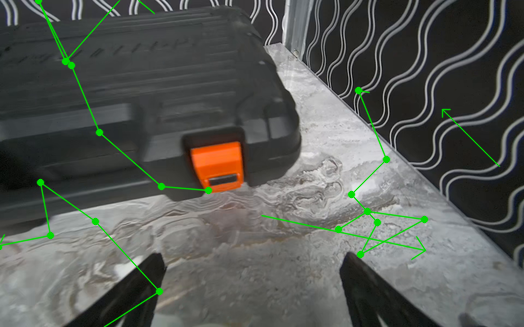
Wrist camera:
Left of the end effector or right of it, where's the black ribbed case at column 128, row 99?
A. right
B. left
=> B. left
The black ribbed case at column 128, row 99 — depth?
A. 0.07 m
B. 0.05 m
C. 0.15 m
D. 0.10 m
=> C. 0.15 m
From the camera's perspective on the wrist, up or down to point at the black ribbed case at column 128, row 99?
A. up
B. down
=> A. up
